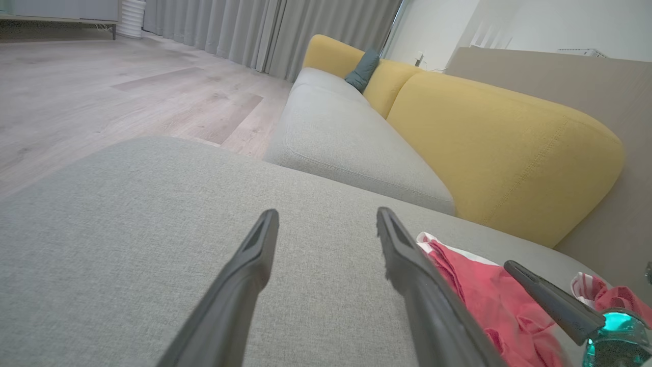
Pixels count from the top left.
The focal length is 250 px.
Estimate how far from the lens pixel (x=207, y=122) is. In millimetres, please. I'd estimate 1393 millimetres.
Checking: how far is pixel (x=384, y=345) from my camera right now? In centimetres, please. About 21.3 centimetres.
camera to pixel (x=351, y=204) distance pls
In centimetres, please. Approximately 40.6 centimetres.
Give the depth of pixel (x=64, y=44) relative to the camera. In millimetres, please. Its depth is about 1668 millimetres.
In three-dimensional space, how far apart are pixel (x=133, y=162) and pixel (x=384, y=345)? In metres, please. The distance is about 0.366 metres.
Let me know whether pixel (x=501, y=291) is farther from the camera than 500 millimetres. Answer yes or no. no
